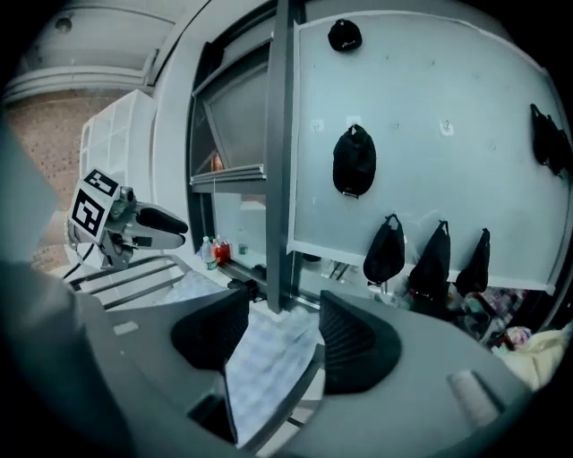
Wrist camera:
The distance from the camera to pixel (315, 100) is 43.8 centimeters.
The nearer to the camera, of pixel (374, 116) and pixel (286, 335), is pixel (374, 116).
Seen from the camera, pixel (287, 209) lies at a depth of 55.5 centimeters.
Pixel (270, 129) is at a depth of 46.4 centimeters.
